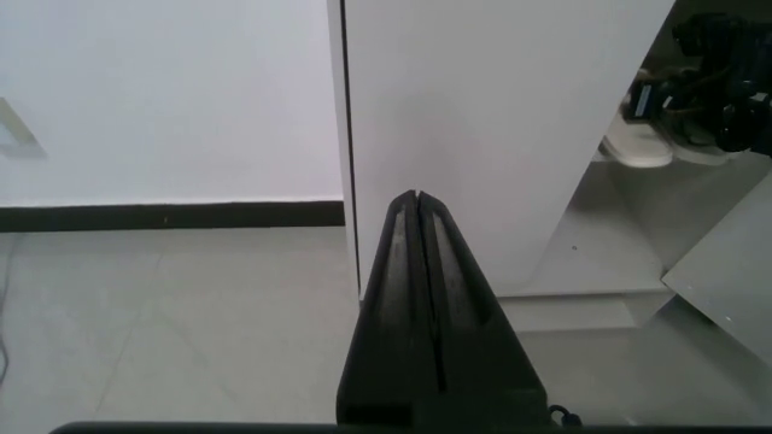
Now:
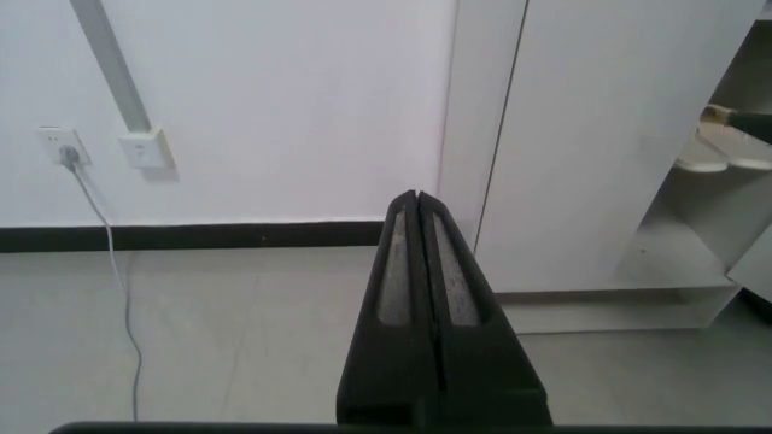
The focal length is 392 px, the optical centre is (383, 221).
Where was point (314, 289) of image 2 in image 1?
[210, 280]
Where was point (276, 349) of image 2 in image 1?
[158, 349]
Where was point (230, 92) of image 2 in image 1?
[69, 54]
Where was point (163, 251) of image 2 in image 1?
[48, 233]
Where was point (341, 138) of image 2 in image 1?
[221, 110]
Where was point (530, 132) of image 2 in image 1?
[374, 126]
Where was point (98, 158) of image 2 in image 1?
out of view
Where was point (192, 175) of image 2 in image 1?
[55, 152]
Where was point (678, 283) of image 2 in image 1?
[607, 289]
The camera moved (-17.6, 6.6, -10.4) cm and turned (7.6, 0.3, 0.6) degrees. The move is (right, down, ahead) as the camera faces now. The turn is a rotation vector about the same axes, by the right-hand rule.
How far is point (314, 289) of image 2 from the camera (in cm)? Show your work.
Same point in image 1: (210, 280)
Lens distortion: small
With the camera's turn undone = (210, 280) rotated by (-7.6, -0.3, -0.6) degrees = (203, 337)
Shift in x = 203 − 314 = -111 px
Pixels from centre = 203 − 383 = -180 px
Depth = (focal length × move right − pixels from centre × move ahead) ÷ shift = (392 × (-17.6) − (-180) × (-10.4)) ÷ (-111) = (-6899.2 − 1872) ÷ (-111) = -8771.2 ÷ (-111) = 79.0 cm
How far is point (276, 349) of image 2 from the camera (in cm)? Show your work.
Same point in image 1: (158, 349)
Lens distortion: small
With the camera's turn undone = (158, 349) rotated by (-7.6, -0.3, -0.6) degrees = (144, 413)
Shift in x = 144 − 276 = -132 px
Pixels from centre = 144 − 383 = -239 px
Depth = (focal length × move right − pixels from centre × move ahead) ÷ shift = (392 × (-17.6) − (-239) × (-10.4)) ÷ (-132) = (-6899.2 − 2485.6) ÷ (-132) = -9384.8 ÷ (-132) = 71.1 cm
